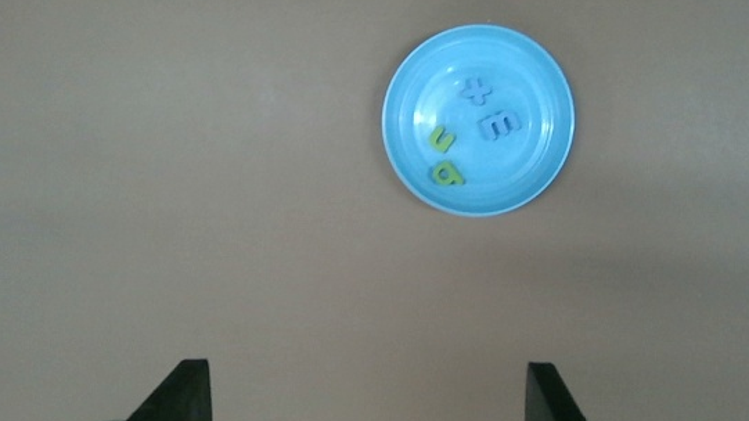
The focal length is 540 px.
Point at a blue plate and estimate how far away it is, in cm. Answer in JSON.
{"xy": [478, 118], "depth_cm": 57.8}
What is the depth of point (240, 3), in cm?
59.0
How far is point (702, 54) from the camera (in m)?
0.565
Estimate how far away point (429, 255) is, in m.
0.602
